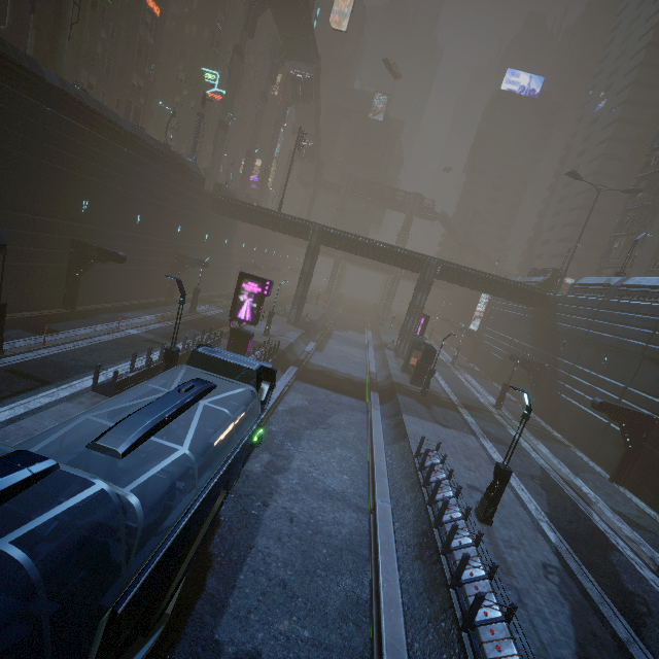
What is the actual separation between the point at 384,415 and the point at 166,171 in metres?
27.8

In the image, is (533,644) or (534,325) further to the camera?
(534,325)

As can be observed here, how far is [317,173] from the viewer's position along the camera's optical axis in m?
74.7

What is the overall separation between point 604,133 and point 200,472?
84.0 m

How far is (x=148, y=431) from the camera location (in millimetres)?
5789

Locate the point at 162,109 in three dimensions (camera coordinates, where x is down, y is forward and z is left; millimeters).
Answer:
(-30566, 45812, 23264)

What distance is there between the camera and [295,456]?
52.2ft

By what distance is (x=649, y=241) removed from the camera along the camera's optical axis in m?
41.5

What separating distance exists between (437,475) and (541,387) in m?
23.7

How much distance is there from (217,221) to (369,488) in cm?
3674

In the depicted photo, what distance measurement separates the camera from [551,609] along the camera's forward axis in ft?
33.3

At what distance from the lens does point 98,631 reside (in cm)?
403

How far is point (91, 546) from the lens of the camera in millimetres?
4574

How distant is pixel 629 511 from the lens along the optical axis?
18062 mm

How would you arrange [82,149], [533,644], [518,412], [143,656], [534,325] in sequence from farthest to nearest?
[534,325] → [518,412] → [82,149] → [533,644] → [143,656]

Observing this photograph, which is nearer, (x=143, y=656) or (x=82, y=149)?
(x=143, y=656)

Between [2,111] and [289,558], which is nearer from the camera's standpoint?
[289,558]

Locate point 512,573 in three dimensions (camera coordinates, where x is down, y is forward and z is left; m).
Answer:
(8.24, 11.15, -6.18)

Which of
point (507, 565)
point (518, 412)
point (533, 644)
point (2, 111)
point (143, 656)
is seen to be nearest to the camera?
point (143, 656)

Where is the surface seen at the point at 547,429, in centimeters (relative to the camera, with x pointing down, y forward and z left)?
(866, 2842, -1879)

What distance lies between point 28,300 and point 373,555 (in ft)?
80.0

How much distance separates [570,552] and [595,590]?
5.54 ft

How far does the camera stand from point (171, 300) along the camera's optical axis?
3453 centimetres
